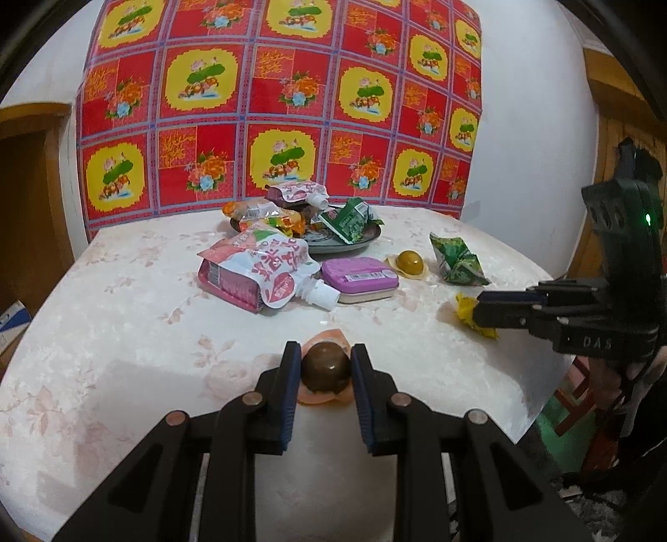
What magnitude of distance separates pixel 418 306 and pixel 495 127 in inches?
28.39

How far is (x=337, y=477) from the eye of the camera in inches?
3.13

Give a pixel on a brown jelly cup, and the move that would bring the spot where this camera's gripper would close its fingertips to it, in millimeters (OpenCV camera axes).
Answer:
[326, 367], offset (2, 3, -20)

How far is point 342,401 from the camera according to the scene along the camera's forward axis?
0.366 feet

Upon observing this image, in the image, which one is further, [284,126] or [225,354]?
[284,126]

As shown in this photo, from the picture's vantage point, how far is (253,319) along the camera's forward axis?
6.28 inches

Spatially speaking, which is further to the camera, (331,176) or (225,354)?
(331,176)

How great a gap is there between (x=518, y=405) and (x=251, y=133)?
463 millimetres

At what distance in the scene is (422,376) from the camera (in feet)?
0.43

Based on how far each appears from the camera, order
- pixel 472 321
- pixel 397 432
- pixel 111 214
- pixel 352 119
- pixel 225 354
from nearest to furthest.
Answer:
pixel 397 432, pixel 225 354, pixel 472 321, pixel 111 214, pixel 352 119

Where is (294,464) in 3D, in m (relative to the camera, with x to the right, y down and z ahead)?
(-0.011, 0.072, 0.083)

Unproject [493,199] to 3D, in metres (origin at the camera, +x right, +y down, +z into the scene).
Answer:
(0.556, -0.276, 0.663)

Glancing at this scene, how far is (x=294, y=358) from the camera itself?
106 mm

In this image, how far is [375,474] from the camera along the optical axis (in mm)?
81

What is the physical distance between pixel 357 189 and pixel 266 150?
197 millimetres

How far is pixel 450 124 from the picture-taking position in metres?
0.46

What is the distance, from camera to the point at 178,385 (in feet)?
0.35

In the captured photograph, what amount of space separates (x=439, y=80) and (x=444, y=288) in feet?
1.69
